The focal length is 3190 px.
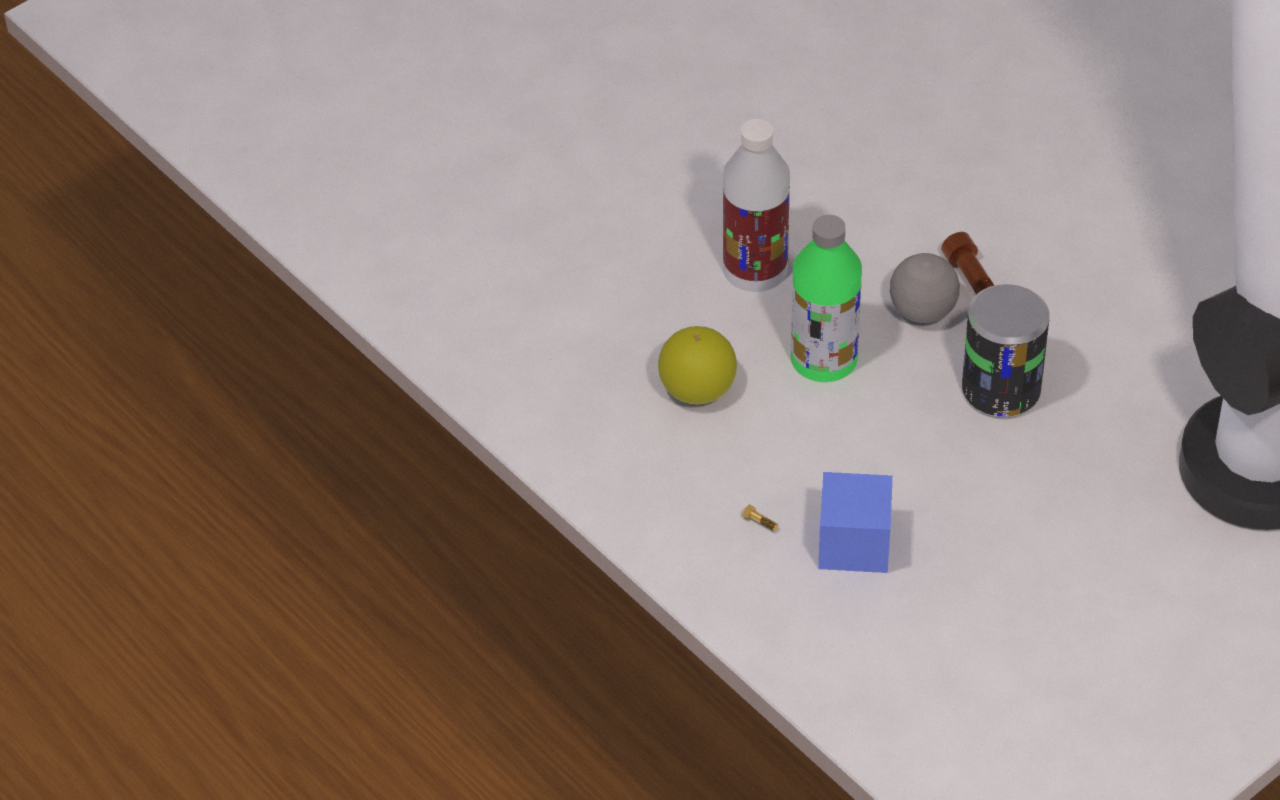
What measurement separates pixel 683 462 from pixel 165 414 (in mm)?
1086

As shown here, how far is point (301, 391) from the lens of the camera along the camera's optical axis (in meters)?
3.85

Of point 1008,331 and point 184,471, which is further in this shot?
point 184,471

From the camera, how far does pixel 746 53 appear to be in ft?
10.80

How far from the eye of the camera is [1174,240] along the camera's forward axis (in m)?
3.11

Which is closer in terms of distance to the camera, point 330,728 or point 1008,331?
point 1008,331

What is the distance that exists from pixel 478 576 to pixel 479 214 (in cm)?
64.3

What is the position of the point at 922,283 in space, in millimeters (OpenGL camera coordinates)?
(265, 109, -2993)

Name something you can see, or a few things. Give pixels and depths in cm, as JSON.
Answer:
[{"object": "can", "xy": [1005, 350], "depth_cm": 288.7}]

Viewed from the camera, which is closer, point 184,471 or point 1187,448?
point 1187,448

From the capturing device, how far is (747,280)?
306.1 centimetres

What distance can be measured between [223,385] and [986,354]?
1.26 meters

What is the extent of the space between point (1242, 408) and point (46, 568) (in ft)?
5.01

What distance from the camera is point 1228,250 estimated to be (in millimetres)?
3096

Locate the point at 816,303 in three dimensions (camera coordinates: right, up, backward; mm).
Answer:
(161, 88, -2914)

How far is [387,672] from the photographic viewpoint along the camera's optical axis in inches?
140.71

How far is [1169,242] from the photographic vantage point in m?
3.10

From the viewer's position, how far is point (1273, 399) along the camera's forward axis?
2729mm
